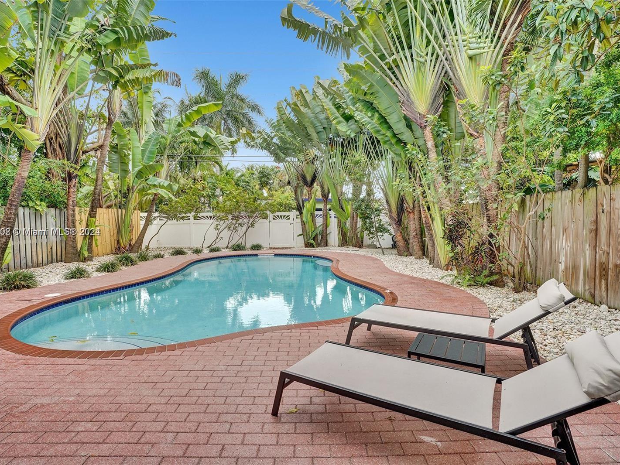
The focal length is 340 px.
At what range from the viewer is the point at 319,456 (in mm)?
2139

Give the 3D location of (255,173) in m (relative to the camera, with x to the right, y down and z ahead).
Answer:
(-4.28, -4.54, 26.18)

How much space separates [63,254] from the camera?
10.9 m

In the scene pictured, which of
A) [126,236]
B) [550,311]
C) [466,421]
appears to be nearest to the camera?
[466,421]

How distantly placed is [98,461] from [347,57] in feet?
37.4

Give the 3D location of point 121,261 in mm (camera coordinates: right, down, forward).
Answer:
(-6089, 951, 10905)

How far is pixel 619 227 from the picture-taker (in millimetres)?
4713

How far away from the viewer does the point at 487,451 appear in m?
2.18

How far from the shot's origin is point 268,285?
941 cm

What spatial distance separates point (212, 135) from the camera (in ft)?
39.0

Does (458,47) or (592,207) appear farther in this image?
(458,47)

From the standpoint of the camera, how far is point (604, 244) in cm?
494

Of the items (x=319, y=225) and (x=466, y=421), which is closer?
(x=466, y=421)

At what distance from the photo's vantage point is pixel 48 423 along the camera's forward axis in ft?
8.19

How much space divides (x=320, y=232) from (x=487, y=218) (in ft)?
37.2

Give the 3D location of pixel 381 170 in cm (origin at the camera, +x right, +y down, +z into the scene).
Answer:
(258, -223, 1217)

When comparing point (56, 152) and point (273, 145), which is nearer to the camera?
point (56, 152)

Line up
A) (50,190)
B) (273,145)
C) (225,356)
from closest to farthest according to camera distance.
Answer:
(225,356), (50,190), (273,145)

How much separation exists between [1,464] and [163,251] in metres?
15.4

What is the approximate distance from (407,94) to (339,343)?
7.16 meters

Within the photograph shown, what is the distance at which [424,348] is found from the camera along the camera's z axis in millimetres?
3332

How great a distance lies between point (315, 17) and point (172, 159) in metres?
8.65

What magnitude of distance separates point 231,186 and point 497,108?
45.1 feet
